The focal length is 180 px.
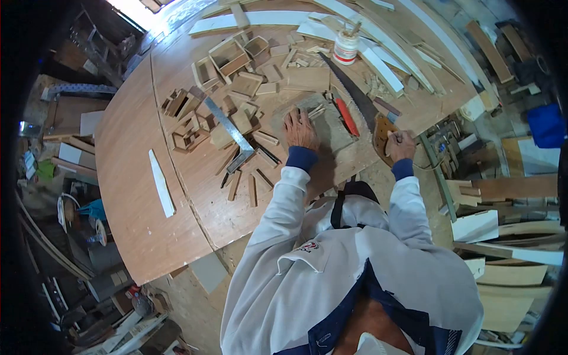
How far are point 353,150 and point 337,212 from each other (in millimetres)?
217

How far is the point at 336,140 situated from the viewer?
1.618 ft

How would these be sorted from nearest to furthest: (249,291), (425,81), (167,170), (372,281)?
(372,281), (249,291), (425,81), (167,170)

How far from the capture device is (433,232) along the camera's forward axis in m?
1.254

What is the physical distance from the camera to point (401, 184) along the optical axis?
39.7 centimetres

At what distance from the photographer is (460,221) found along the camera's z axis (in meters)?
1.120

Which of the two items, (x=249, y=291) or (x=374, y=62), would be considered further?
(x=374, y=62)

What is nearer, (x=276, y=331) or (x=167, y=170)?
(x=276, y=331)

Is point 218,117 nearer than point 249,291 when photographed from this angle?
No

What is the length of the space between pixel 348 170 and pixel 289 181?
0.686ft

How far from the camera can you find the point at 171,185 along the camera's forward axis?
60.4 centimetres

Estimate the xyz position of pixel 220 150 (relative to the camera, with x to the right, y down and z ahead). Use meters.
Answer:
(-0.248, -0.112, 0.571)

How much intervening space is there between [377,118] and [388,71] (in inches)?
7.68

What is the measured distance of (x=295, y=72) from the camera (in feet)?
1.774

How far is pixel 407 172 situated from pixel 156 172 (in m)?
0.898

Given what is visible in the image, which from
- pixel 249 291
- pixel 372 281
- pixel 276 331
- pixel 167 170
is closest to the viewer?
pixel 276 331

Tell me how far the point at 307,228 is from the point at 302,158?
0.583ft

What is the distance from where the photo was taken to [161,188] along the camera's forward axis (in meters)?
0.598

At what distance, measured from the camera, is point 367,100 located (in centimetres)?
51.5

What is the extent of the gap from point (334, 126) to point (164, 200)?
0.686 m

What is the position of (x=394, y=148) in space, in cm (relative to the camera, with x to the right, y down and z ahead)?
(26.7, -9.4, 42.3)

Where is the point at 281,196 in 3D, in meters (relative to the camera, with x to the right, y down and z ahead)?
(-0.029, 0.030, 0.411)

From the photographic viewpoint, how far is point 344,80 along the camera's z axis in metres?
0.517
